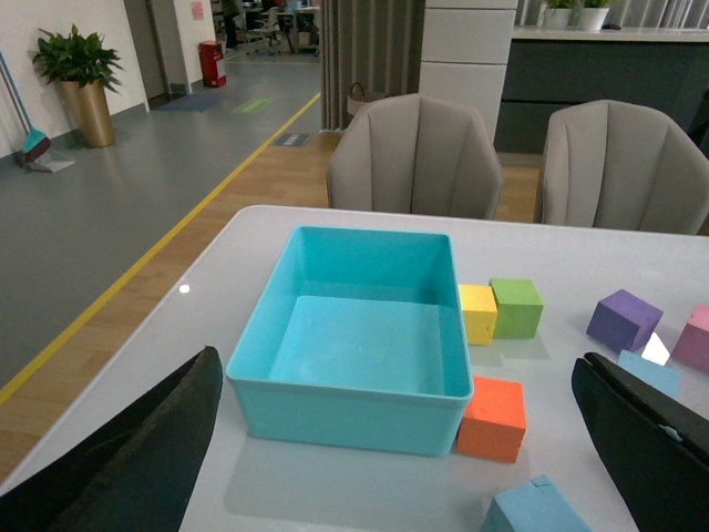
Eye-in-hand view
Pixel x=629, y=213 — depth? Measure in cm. About 107.6 cm.
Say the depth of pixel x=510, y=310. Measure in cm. Pixel x=510, y=310 sits about 59.9 cm away.
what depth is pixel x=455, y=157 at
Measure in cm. I'd estimate 104.3 cm.
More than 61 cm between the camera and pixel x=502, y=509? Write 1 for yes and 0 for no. 0
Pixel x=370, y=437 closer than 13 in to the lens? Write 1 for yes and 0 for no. 0
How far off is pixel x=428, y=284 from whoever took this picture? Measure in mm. Around 713 mm.
